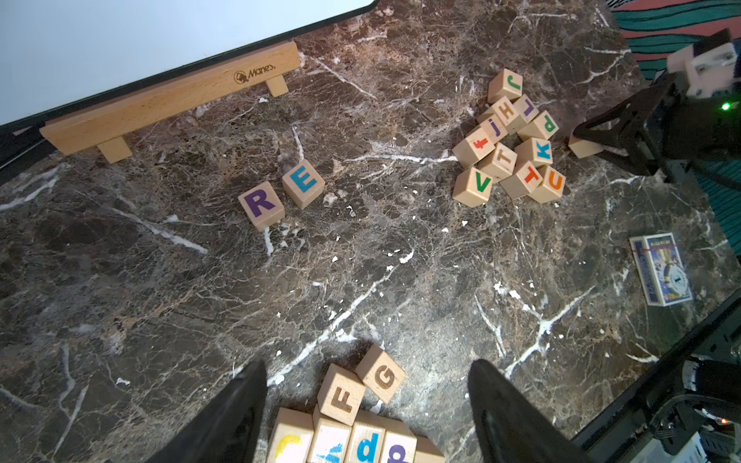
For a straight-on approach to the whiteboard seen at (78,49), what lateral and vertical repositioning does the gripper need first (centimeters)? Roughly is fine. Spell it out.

Left nineteen centimetres and up eleven centimetres

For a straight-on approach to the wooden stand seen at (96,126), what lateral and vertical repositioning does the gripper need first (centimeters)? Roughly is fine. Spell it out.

Left nineteen centimetres and up six centimetres

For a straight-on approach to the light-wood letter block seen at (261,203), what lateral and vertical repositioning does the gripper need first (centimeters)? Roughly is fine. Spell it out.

Left nine centimetres and up zero centimetres

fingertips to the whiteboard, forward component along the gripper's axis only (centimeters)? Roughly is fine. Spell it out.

Fourteen centimetres

